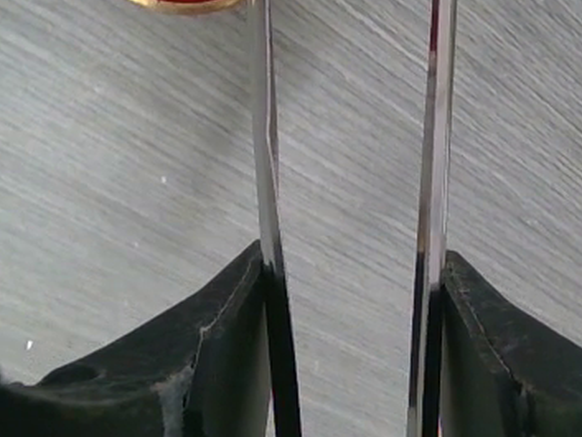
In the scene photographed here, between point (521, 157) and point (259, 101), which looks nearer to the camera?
point (259, 101)

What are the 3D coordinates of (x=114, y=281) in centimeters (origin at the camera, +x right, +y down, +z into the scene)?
(-6.0, 2.1, 23.2)

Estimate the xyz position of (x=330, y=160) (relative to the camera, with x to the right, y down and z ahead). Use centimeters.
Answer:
(1.4, -2.0, 22.2)

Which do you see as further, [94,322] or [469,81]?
[94,322]

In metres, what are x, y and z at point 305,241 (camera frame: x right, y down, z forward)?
(0.006, 0.008, 0.235)

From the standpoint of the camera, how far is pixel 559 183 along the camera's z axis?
239mm

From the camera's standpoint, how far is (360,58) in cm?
20.7

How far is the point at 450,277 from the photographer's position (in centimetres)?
11.7

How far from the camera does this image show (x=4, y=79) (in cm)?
19.6

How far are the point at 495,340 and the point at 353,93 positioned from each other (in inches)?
5.45

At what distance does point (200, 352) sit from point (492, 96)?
167 millimetres

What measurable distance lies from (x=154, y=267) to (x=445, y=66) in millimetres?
122

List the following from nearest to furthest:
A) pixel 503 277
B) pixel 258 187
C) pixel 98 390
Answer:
pixel 98 390 → pixel 258 187 → pixel 503 277

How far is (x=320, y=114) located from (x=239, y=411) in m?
0.132

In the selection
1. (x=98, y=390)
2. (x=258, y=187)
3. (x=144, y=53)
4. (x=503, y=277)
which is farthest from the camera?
(x=503, y=277)

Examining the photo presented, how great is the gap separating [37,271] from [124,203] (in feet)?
0.124

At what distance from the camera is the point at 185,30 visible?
0.196m

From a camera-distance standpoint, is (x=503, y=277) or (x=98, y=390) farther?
(x=503, y=277)

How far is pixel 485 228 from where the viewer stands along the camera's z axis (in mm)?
244

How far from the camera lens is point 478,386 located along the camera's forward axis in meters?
0.079

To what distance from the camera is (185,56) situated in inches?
7.85

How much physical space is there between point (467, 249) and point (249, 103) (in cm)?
10.3

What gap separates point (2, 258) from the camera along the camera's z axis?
0.222m
